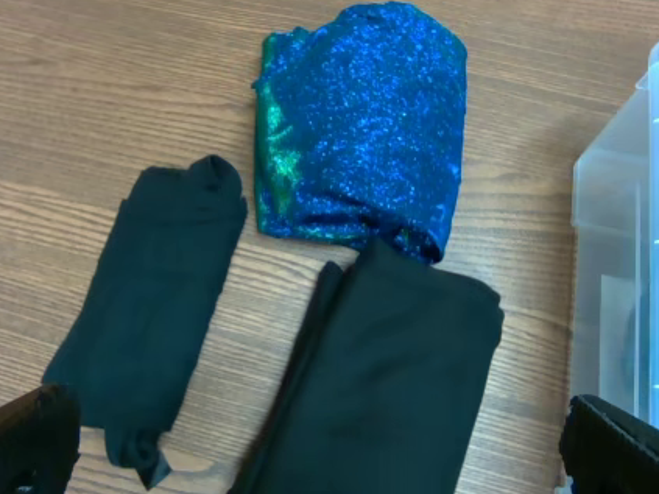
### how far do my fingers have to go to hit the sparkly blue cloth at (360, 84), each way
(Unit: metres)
right by 0.03 m, then up by 0.01 m, then forward by 0.32 m

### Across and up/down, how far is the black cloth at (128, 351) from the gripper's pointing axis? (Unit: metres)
left by 0.13 m, then down by 0.16 m

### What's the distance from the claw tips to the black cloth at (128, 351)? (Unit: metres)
0.29 m

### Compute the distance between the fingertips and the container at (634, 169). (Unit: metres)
0.33 m

